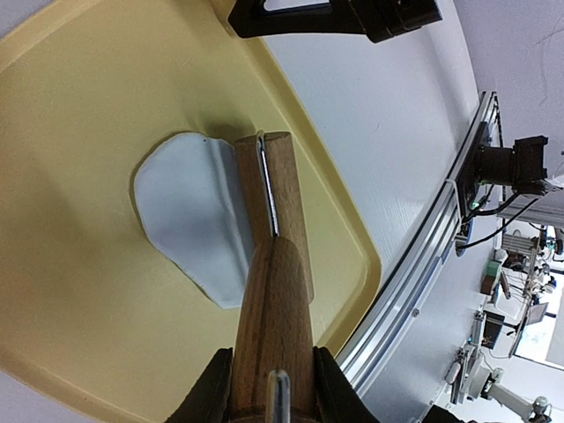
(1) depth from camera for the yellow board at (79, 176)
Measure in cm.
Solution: Looks like 11.7 centimeters.
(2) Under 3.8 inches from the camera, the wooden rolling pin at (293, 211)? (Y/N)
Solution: N.
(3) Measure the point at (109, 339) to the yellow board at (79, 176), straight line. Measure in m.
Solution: My estimate is 0.086 meters.
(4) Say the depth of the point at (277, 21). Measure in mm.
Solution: The camera is 129 millimeters from the point at (277, 21).
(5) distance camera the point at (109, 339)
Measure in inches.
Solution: Estimated at 5.2 inches.
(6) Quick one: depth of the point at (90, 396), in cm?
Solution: Depth: 12.5 centimeters.
